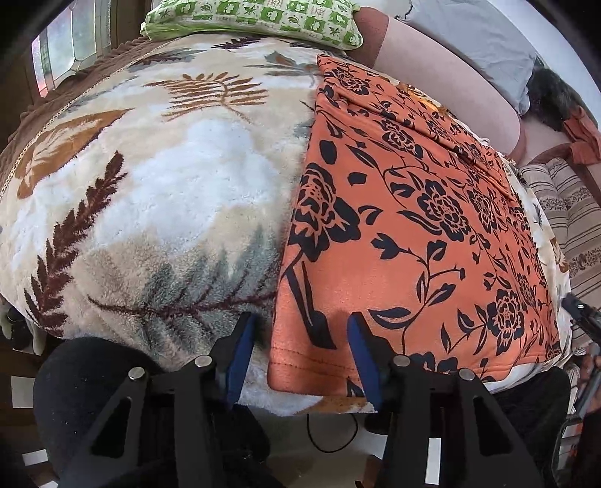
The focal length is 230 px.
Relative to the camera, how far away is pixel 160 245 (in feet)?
0.382

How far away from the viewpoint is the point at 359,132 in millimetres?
214

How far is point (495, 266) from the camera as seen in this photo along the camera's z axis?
7.49 inches

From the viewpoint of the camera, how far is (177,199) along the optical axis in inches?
4.99

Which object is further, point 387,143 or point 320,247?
point 387,143

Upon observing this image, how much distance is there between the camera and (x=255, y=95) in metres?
0.204

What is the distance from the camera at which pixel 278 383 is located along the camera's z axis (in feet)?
0.343

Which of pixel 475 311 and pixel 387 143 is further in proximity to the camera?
pixel 387 143

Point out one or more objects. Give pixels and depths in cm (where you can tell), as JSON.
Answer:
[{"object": "fluffy leaf-patterned blanket", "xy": [169, 180], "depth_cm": 13.0}, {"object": "orange garment", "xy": [413, 225], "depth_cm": 17.2}, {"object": "green patterned pillow", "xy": [255, 18]}, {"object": "grey pillow", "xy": [473, 41]}, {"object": "floor", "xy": [338, 442]}]

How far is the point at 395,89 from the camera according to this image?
317 millimetres

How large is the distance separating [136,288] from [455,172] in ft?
1.245

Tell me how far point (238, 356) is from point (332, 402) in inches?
3.56

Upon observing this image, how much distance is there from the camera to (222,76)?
21.8 centimetres

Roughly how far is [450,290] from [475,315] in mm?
40

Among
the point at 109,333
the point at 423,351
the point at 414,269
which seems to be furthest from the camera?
the point at 414,269

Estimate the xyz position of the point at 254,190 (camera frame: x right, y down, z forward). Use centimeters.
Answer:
(-2.9, -4.3, 14.0)

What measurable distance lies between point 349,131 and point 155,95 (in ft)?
0.729

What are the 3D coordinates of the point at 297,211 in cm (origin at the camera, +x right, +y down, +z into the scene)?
(-0.1, -2.8, 13.6)
